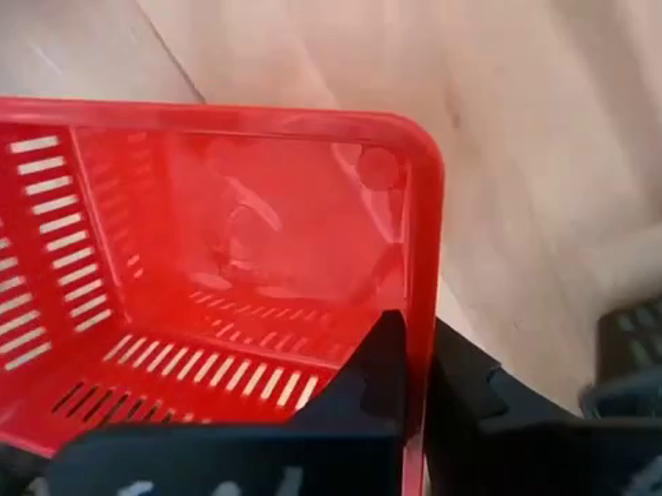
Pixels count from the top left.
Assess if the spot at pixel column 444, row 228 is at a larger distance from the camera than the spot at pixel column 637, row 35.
yes
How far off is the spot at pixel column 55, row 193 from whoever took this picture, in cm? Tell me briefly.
16.8 cm.
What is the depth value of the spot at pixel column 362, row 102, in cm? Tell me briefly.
About 16.6 cm from the camera.
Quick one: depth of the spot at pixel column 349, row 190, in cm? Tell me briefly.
The camera is 16.2 cm from the spot at pixel column 349, row 190.
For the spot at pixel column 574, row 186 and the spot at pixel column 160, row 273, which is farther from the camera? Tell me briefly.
It would be the spot at pixel column 160, row 273.
